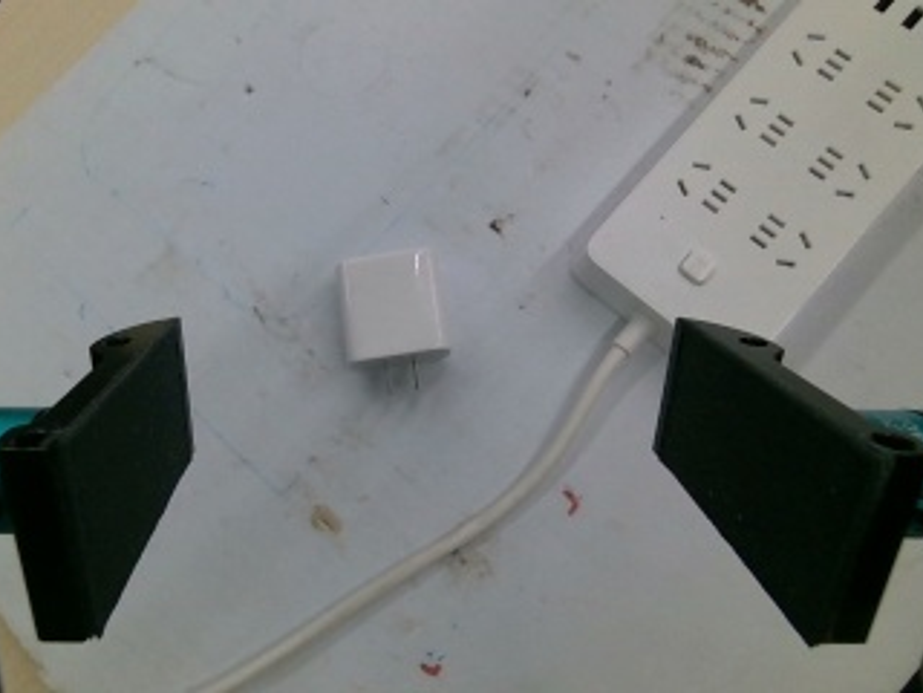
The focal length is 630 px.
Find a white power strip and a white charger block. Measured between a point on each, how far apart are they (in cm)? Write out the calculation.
White power strip: pixel (722, 241), depth ≈ 27.2 cm
White charger block: pixel (387, 281), depth ≈ 28.7 cm
Difference across the image ≈ 14.7 cm
Depth difference = 28.7 − 27.2 = 1.5 cm
Distance = √(difference across the image² + depth difference²) = √(14.7² + 1.5²) = 14.8 cm
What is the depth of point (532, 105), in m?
0.324
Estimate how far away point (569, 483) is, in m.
0.286
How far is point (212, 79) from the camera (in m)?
0.345
